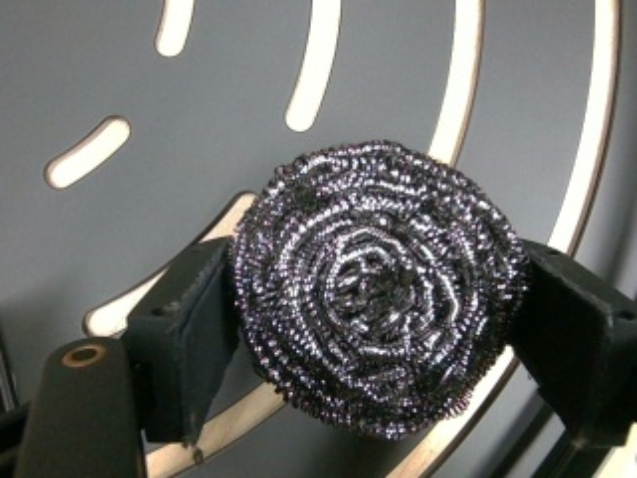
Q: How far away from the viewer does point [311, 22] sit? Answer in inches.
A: About 5 in
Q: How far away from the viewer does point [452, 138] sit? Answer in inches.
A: About 5 in
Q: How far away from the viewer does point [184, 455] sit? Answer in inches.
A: About 5 in
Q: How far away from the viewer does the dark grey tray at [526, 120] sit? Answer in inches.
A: About 5 in
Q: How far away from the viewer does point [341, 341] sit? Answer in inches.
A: About 3 in
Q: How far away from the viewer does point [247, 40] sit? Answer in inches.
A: About 5 in
